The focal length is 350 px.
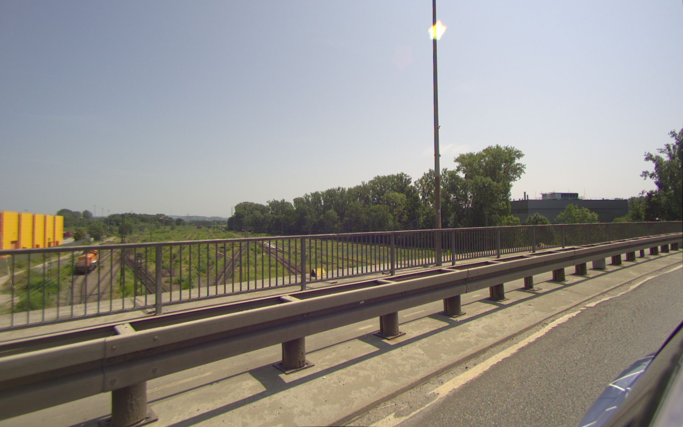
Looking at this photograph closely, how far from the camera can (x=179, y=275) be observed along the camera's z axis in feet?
218

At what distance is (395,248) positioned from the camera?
8159 mm

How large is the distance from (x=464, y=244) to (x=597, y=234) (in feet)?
32.9

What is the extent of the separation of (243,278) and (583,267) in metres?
55.5

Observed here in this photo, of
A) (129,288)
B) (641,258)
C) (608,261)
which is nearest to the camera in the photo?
(608,261)

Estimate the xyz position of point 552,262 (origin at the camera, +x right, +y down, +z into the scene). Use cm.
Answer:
(392, 93, 642)

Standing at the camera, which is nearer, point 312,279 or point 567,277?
point 567,277

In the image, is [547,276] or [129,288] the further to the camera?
[129,288]

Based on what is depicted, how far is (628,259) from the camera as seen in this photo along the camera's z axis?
10.4 metres

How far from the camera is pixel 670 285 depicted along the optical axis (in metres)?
7.18

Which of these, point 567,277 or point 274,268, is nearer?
point 567,277

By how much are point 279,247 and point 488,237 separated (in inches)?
285

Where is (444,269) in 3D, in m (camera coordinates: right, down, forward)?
(2.67, 1.44, 8.78)

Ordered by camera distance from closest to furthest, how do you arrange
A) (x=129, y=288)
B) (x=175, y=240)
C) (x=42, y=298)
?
(x=175, y=240)
(x=42, y=298)
(x=129, y=288)

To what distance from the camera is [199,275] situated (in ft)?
224

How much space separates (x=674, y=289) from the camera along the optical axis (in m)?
6.90

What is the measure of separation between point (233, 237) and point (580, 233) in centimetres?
1512

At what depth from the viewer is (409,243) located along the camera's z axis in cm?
853

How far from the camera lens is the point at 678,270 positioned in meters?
8.94

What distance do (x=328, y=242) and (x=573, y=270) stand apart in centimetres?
594

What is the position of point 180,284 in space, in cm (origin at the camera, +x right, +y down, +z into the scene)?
(-2556, 1186, 5781)

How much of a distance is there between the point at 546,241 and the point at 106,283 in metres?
67.9

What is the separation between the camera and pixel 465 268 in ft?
29.5
